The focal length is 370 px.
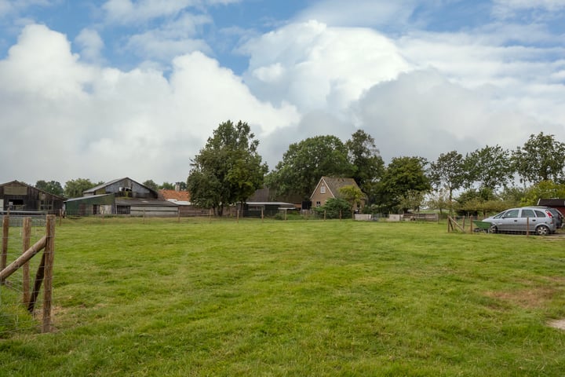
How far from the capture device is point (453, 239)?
18.3 m

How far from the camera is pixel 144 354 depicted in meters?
4.91

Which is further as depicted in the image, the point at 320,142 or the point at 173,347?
the point at 320,142

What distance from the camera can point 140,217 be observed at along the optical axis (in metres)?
39.9

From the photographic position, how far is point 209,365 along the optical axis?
4570 millimetres

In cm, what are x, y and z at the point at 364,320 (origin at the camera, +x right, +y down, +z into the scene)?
(139, 222, 623)

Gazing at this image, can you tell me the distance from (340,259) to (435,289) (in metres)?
4.30

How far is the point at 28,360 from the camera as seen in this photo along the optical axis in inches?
185

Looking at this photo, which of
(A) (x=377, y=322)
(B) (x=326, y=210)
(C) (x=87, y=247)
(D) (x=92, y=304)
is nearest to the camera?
(A) (x=377, y=322)

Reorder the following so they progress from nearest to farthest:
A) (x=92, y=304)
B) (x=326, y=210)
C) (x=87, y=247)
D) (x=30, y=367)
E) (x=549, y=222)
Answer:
(x=30, y=367)
(x=92, y=304)
(x=87, y=247)
(x=549, y=222)
(x=326, y=210)

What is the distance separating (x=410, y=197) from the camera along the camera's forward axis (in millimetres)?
48062

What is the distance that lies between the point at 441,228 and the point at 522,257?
46.0ft

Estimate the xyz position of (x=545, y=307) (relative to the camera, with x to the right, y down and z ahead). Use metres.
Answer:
(5.20, 2.35, 7.29)

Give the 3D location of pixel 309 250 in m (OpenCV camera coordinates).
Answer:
(1.05, 2.43, 14.36)

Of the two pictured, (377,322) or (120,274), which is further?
(120,274)

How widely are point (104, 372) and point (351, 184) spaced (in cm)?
5947

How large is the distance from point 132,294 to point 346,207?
1572 inches

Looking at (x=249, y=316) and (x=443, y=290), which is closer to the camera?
(x=249, y=316)

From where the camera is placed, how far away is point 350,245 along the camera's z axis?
16.0 meters

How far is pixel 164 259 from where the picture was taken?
39.8 feet

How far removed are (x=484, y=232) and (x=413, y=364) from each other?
2072cm

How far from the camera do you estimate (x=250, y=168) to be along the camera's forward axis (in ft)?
170

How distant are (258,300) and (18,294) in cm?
503
